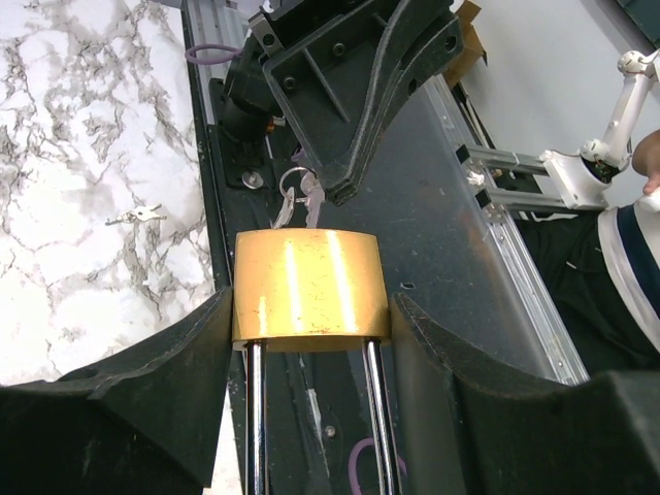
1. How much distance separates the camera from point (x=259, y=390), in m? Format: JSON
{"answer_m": 0.125}
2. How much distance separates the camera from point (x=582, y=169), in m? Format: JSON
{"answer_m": 0.894}
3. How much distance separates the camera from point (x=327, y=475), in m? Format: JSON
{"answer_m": 0.422}
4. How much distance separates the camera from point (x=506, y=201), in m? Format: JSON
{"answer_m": 0.797}
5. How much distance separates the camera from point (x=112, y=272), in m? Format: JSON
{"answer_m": 0.420}
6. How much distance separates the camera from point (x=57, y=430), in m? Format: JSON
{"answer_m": 0.051}
